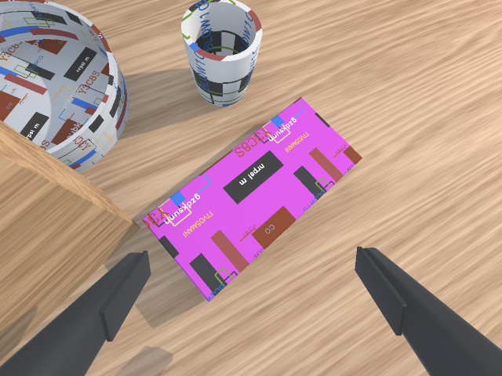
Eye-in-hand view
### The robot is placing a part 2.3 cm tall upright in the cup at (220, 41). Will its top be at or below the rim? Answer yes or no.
Yes.

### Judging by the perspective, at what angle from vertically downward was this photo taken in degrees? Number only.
18

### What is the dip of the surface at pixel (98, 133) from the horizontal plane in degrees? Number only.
89

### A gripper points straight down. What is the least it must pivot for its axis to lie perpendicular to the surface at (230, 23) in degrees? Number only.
87

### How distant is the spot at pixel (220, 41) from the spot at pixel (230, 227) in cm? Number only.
13.0

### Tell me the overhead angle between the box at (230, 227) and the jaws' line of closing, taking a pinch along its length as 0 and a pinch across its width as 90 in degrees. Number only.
41

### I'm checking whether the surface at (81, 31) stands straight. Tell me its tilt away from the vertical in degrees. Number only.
1

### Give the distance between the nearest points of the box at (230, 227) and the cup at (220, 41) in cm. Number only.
3.1

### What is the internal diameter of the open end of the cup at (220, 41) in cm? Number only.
4.0

